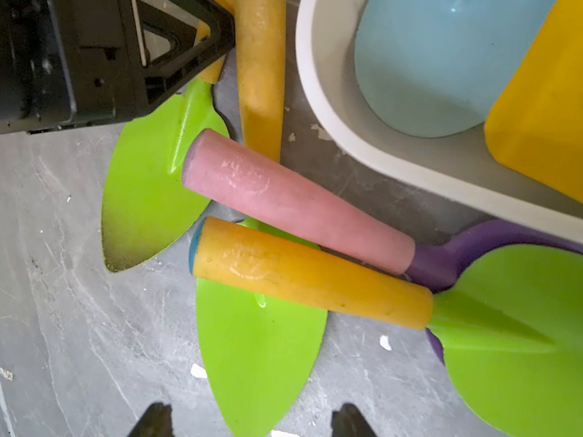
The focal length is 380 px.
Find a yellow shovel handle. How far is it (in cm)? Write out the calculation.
Position in the image: (242, 258)
Opposite edges: (192, 244), (431, 310)
Size in the image = √((431 − 192)² + (310 − 244)²) = 248 px
Actual size ≈ 10.2 cm
Distance from the camera = focal length × actual size ÷ size in the image = 380 × 10.2 ÷ 248 = 15.6 cm
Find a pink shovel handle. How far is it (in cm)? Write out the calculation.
Position in the image: (235, 176)
Opposite edges: (187, 154), (413, 255)
Size in the image = √((413 − 187)² + (255 − 154)²) = 248 px
Actual size ≈ 10.3 cm
Distance from the camera = focal length × actual size ÷ size in the image = 380 × 10.3 ÷ 248 = 15.8 cm
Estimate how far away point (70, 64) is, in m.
0.12
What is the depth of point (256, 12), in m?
0.18
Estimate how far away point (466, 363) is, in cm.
16.5
